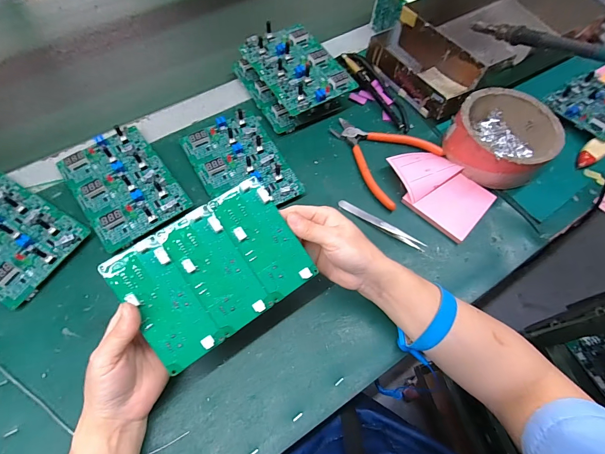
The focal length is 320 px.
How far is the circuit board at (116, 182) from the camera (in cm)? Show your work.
Edge pixels: (94, 138), (152, 230)
Actual span across the line of sight ≈ 12.9 cm
Apparent span = √((152 - 94)² + (230 - 138)²) = 109 px
Depth = focal length × actual span / apparent span = 320 × 12.9 / 109 = 37.9 cm
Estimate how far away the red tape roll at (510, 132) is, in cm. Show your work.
Edge pixels: (464, 100), (557, 156)
Actual span across the line of sight ≈ 13.9 cm
Apparent span = √((557 - 464)² + (156 - 100)²) = 109 px
Depth = focal length × actual span / apparent span = 320 × 13.9 / 109 = 40.8 cm
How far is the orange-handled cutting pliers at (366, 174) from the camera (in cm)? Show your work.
Edge pixels: (331, 129), (444, 155)
Actual span across the line of sight ≈ 15.6 cm
Apparent span = √((444 - 331)² + (155 - 129)²) = 116 px
Depth = focal length × actual span / apparent span = 320 × 15.6 / 116 = 43.0 cm
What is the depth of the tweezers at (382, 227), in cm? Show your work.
Edge pixels: (338, 201), (424, 248)
Actual span across the line of sight ≈ 11.7 cm
Apparent span = √((424 - 338)² + (248 - 201)²) = 98 px
Depth = focal length × actual span / apparent span = 320 × 11.7 / 98 = 38.2 cm
